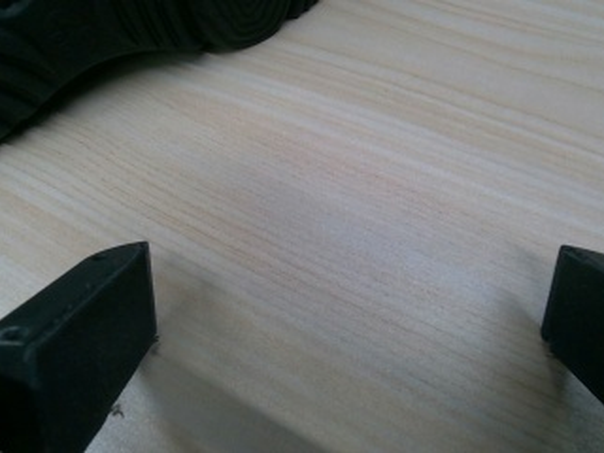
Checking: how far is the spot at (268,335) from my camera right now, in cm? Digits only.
10
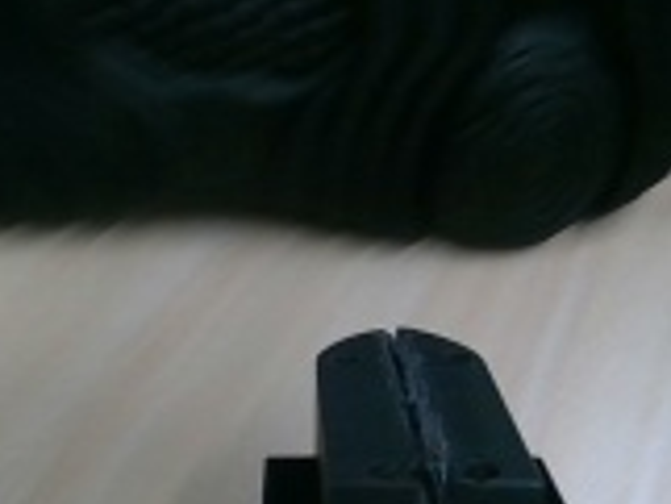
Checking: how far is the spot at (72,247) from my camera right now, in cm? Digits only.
17
